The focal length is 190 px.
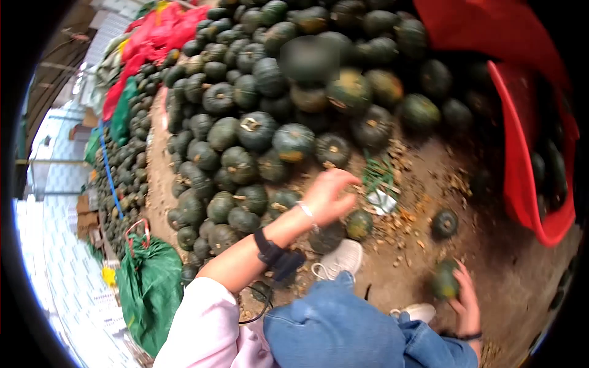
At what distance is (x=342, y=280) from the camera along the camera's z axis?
39.3cm

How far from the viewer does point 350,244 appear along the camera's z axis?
465mm

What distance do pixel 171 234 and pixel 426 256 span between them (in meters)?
1.16

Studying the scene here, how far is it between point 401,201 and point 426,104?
25.6 centimetres

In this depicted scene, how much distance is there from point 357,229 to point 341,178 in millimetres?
173

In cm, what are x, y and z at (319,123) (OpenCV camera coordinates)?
(4.7, -15.5, 50.0)

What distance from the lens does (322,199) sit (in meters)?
0.31

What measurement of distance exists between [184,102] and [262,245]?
64.9 cm

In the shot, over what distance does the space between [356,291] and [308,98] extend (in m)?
0.55

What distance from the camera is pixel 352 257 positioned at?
1.511 feet

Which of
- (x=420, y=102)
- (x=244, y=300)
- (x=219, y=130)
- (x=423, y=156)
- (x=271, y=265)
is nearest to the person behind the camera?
(x=271, y=265)

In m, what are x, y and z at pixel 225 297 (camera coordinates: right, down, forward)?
(-0.115, 0.177, 0.229)

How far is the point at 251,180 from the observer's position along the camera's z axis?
1.750ft

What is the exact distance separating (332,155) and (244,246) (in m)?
0.30

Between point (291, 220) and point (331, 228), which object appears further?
point (331, 228)

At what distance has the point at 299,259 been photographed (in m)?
0.31

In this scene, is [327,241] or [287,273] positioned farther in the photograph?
[327,241]

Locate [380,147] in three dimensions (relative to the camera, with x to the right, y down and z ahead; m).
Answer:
(0.198, -0.083, 0.444)

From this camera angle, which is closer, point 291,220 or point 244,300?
point 291,220

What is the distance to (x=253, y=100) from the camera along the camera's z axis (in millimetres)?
496

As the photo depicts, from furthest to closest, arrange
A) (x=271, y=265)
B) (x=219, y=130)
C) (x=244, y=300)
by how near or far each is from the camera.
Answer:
(x=244, y=300)
(x=219, y=130)
(x=271, y=265)

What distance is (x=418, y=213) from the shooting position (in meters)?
0.43

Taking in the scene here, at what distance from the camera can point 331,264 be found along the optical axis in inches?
18.35
